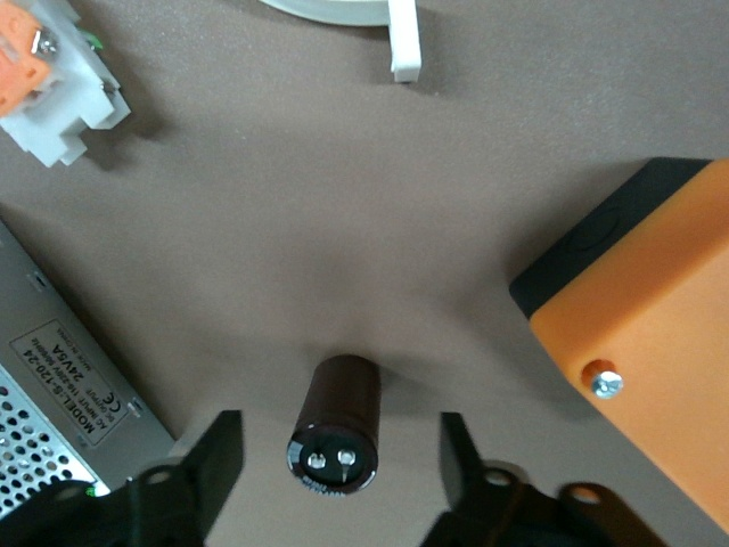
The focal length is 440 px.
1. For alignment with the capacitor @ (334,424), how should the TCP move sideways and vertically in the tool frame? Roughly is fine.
About 0 centimeters to the left and 2 centimeters up.
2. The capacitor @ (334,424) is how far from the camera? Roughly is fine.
Depth: 14 centimeters.
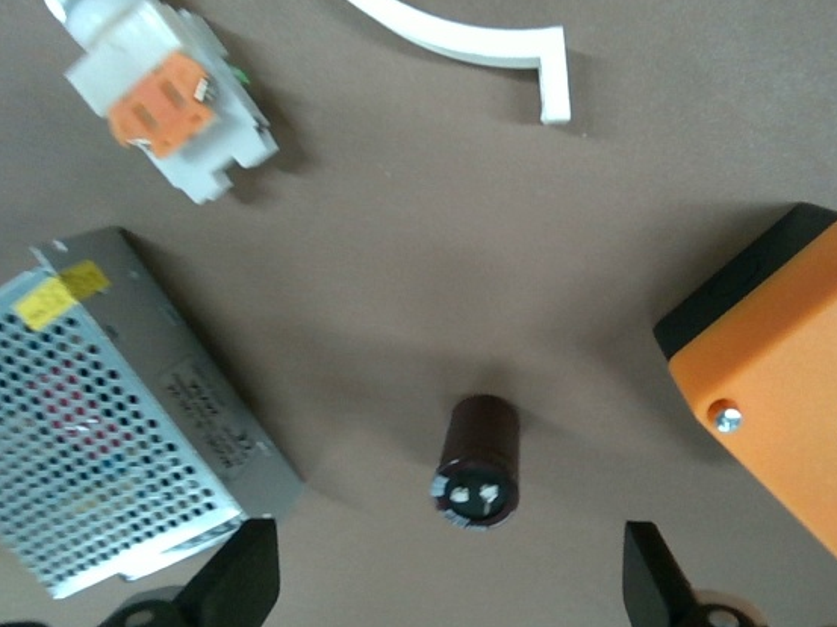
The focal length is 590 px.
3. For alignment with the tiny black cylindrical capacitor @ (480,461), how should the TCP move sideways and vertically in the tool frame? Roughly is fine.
About 1 centimeter to the right and 2 centimeters up.
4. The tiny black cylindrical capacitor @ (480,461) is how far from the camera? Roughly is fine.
Depth: 19 centimeters.
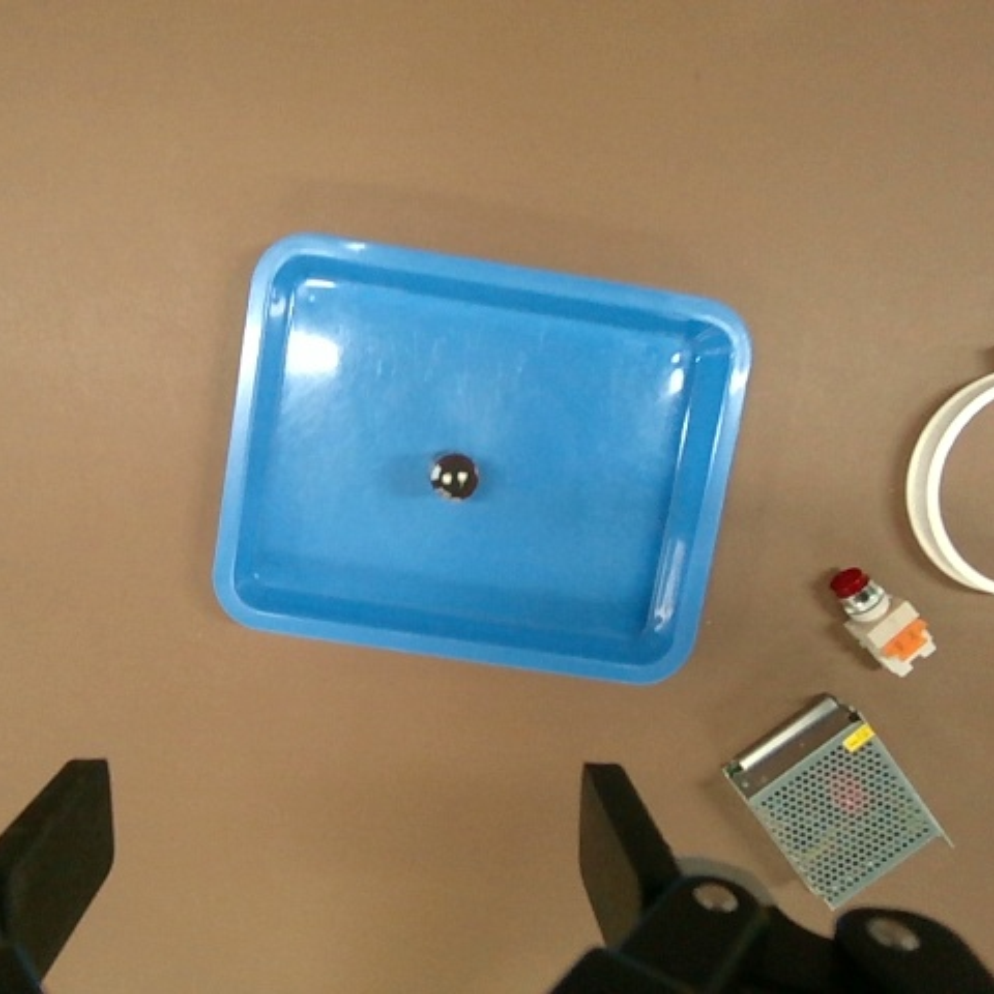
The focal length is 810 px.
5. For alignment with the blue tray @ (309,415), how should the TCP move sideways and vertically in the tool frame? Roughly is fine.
About 5 centimeters to the left and 9 centimeters up.
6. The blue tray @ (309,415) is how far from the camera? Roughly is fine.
Depth: 56 centimeters.
